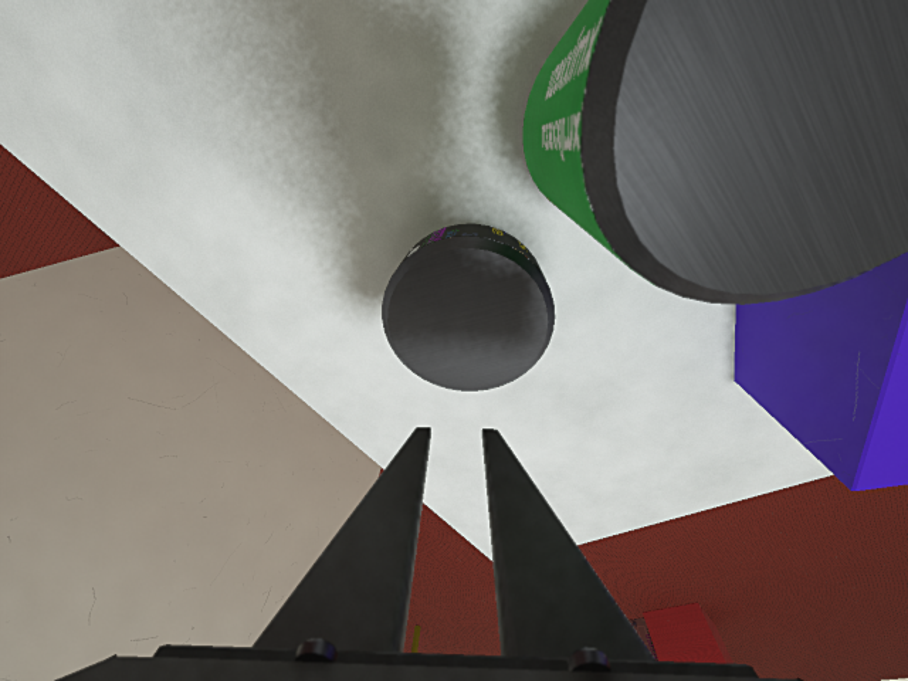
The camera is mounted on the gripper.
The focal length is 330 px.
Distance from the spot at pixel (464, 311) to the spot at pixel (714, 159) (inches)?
4.3 in.
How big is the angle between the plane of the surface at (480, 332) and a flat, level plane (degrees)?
0 degrees.
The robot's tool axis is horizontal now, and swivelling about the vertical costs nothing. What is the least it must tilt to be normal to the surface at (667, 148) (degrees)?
90 degrees.
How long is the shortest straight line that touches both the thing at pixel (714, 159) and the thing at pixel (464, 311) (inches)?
0.9 in.
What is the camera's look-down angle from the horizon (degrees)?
59 degrees.
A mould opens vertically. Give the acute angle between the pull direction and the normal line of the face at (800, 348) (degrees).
90 degrees.
